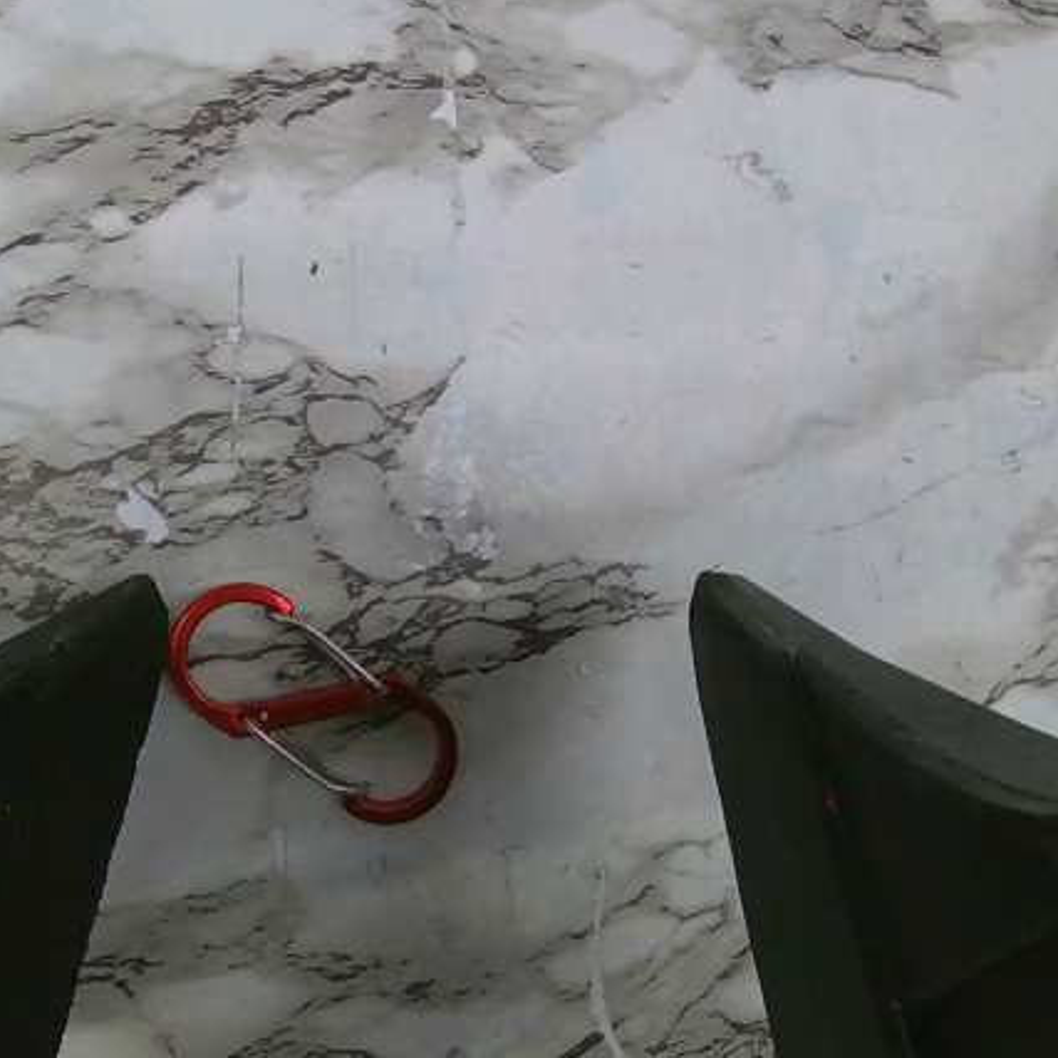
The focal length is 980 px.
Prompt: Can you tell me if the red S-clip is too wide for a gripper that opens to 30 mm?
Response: No

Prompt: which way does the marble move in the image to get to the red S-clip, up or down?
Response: Down

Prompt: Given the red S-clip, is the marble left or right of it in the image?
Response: Right

